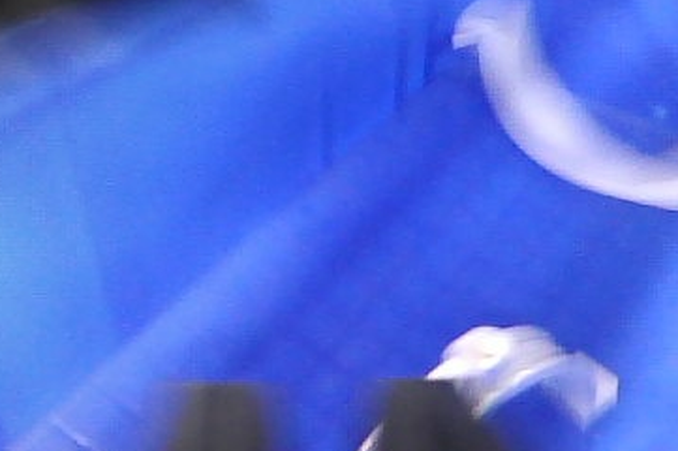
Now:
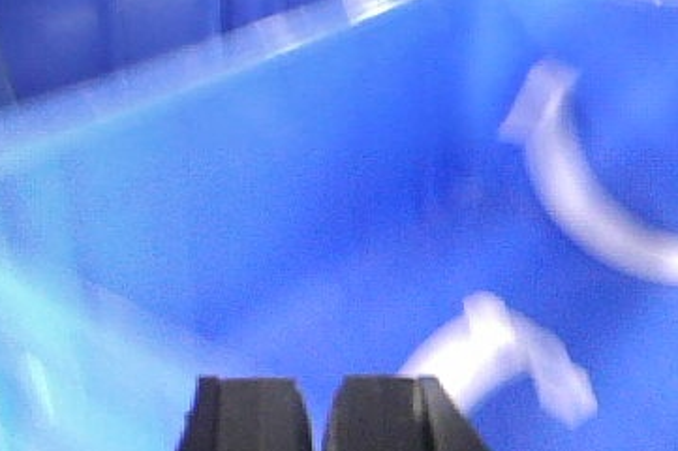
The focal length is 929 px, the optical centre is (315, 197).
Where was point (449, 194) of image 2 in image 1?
[438, 64]
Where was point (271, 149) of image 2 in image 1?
[200, 53]
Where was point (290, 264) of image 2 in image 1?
[238, 185]
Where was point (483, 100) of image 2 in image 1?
out of view
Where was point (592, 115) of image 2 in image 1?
out of view
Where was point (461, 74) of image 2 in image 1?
out of view
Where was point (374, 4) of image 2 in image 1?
out of view
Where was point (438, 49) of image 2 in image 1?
out of view
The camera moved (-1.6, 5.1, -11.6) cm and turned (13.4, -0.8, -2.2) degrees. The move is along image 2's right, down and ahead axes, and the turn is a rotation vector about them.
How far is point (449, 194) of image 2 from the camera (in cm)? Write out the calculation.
In image 1: (438, 64)
Lens distortion: small
Corrected for the turn = (438, 64) rotated by (-13.4, 0.8, 2.2) degrees = (451, 287)
Disparity in y = 287 - 194 = 93 px
Pixels from centre = 287 - 197 = 90 px
Depth = (focal length × move down - pixels from centre × move ahead) / disparity = (929 × 5.1 - 90 × (-11.6)) / 93 = (4737.9 - (-1044)) / 93 = 5781.9 / 93 = 62.2 cm
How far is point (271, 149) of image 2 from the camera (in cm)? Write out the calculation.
In image 1: (200, 53)
Lens distortion: small
Corrected for the turn = (200, 53) rotated by (-13.4, 0.8, 2.2) degrees = (216, 268)
Disparity in y = 268 - 149 = 119 px
Pixels from centre = 268 - 197 = 71 px
Depth = (focal length × move down - pixels from centre × move ahead) / disparity = (929 × 5.1 - 71 × (-11.6)) / 119 = (4737.9 - (-823.6)) / 119 = 5561.5 / 119 = 46.7 cm
